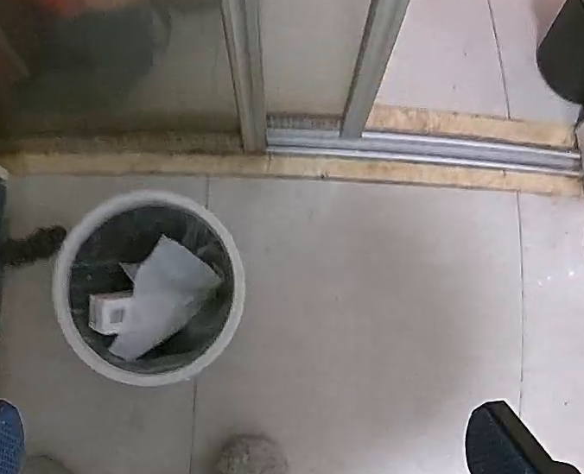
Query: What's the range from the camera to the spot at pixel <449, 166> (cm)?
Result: 98.2cm
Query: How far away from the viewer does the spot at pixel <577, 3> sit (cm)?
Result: 82.9cm
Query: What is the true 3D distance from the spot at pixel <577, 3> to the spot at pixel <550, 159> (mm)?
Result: 321mm
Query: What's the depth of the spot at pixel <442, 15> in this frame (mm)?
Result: 1065mm
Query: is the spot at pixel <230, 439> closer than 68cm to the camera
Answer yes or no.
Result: No
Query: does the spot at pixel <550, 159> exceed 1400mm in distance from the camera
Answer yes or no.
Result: No
